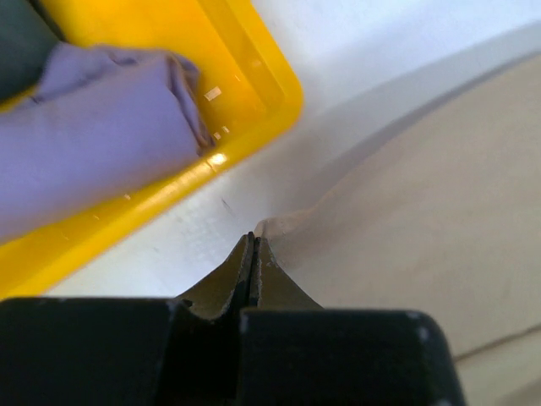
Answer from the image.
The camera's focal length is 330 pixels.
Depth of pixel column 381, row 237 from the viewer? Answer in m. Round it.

0.22 m.

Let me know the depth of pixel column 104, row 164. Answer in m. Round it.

0.17 m.

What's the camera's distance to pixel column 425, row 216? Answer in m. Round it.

0.22 m.

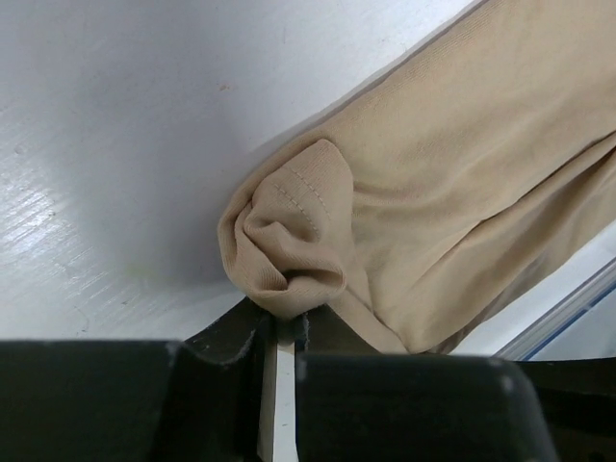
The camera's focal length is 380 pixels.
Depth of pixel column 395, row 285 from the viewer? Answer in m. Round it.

0.18 m.

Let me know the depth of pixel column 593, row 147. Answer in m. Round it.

0.20 m.

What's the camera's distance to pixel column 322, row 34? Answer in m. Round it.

0.11 m.

